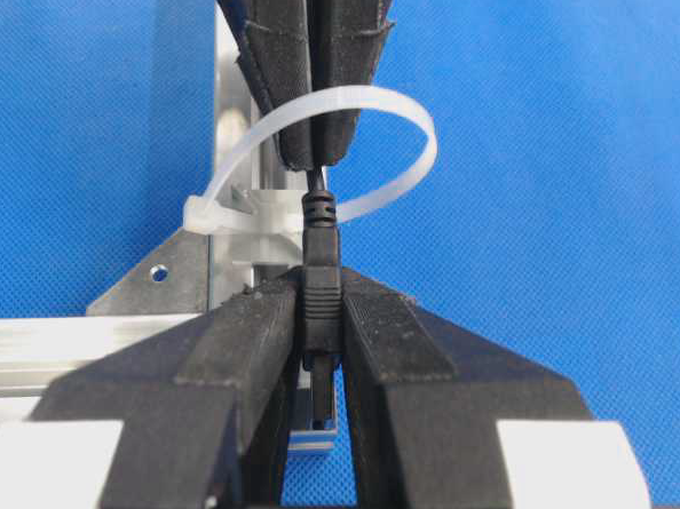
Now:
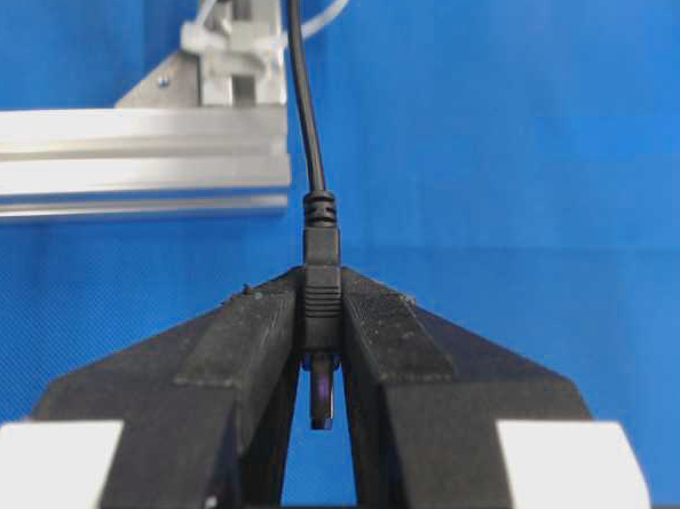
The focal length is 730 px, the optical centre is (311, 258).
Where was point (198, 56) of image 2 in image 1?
[208, 238]
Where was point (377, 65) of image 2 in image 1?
[456, 234]
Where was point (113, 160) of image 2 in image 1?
hidden
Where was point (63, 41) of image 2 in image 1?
[34, 206]
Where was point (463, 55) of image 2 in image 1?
[572, 219]
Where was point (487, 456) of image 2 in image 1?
on the gripper
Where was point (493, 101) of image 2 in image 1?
[619, 283]
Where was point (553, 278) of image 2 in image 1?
out of view
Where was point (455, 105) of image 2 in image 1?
[566, 290]
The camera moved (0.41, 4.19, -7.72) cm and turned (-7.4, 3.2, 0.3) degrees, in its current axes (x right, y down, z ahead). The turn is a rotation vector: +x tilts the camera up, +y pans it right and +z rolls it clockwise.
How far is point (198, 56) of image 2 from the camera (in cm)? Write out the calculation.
Same point in image 1: (208, 238)
Lens distortion: small
Corrected for the turn = (208, 238) rotated by (7.4, -3.2, -0.3) degrees = (164, 143)
Parallax in y = 143 − 56 = 87 px
Pixels from centre = 143 − 258 = -115 px
Depth = (focal length × move down − pixels from centre × move ahead) / parallax = (730 × 4.19 − (-115) × (-7.72)) / 87 = (3058.7 − 887.8) / 87 = 2170.9 / 87 = 25.0 cm
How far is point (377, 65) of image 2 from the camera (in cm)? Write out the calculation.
Same point in image 1: (456, 234)
Lens distortion: small
Corrected for the turn = (456, 234) rotated by (7.4, -3.2, -0.3) degrees = (415, 139)
Parallax in y = 139 − 65 = 74 px
Pixels from centre = 139 − 258 = -119 px
Depth = (focal length × move down − pixels from centre × move ahead) / parallax = (730 × 4.19 − (-119) × (-7.72)) / 74 = (3058.7 − 918.68) / 74 = 2140.02 / 74 = 28.9 cm
